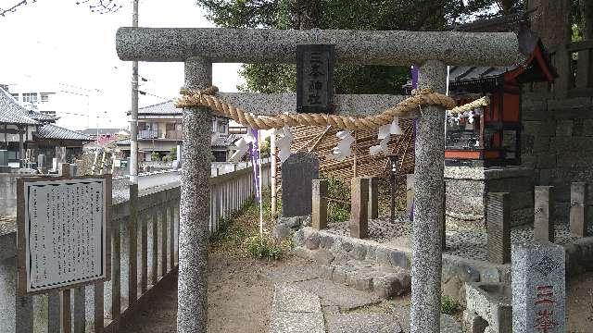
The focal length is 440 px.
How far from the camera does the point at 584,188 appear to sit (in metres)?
6.88

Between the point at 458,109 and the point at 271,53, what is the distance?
5.45m

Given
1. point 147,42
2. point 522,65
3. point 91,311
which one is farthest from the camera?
point 522,65

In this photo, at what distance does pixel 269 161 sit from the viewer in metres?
23.3

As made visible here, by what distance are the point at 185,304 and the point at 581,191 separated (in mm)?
6458

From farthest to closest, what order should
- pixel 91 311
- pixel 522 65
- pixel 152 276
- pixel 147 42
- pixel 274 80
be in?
pixel 274 80 > pixel 522 65 > pixel 152 276 > pixel 91 311 > pixel 147 42

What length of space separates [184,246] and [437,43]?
251cm

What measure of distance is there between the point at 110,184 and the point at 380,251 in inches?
184

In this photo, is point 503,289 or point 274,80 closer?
point 503,289

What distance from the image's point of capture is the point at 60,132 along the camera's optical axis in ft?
117

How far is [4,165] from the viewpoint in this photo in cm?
2469

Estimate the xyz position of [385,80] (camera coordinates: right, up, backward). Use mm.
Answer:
(2982, 2890, -14625)

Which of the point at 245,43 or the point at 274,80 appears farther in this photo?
the point at 274,80

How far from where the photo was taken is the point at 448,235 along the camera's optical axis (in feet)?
25.6

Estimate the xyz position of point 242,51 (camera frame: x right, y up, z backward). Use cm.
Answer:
(-41, 88, -334)

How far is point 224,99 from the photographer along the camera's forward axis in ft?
11.1

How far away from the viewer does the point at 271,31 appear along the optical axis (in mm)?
3338

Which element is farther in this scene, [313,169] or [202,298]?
[313,169]

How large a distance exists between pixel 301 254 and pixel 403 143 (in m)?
6.68

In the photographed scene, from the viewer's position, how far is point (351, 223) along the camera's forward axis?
786cm

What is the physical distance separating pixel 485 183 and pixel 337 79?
6233 millimetres

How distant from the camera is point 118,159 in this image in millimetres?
45094

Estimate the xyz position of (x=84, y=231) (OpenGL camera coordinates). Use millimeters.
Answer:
(-1626, -502, -3367)
